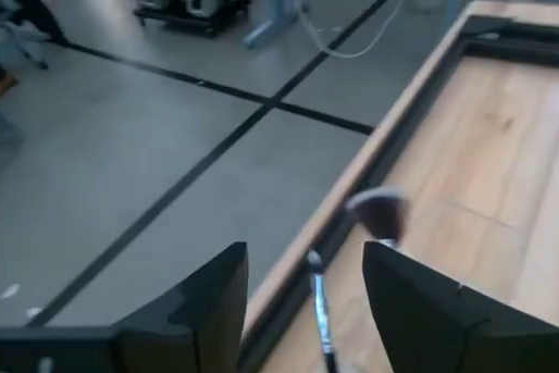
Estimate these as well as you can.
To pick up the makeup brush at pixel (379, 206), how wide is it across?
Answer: 3 cm
